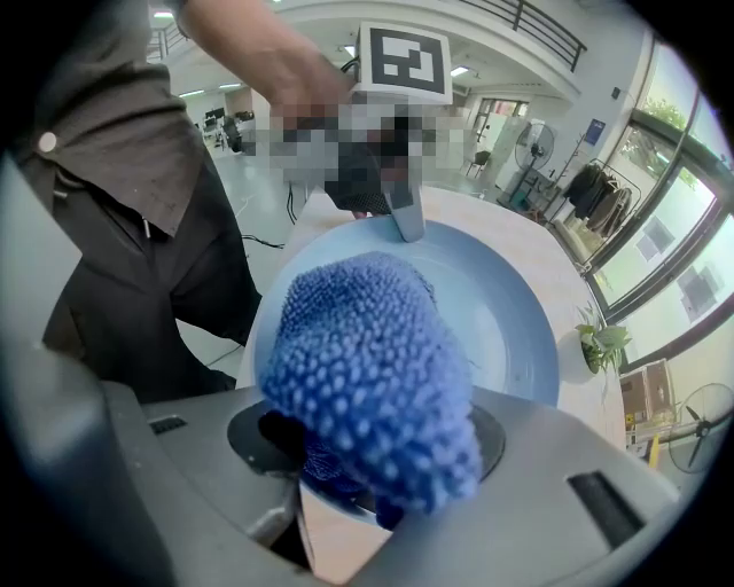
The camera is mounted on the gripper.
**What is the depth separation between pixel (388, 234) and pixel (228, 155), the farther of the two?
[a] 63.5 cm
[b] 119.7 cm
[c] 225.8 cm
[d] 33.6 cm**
c

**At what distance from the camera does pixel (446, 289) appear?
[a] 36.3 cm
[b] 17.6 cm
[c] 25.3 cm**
b

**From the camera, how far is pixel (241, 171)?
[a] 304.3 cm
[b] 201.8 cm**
b

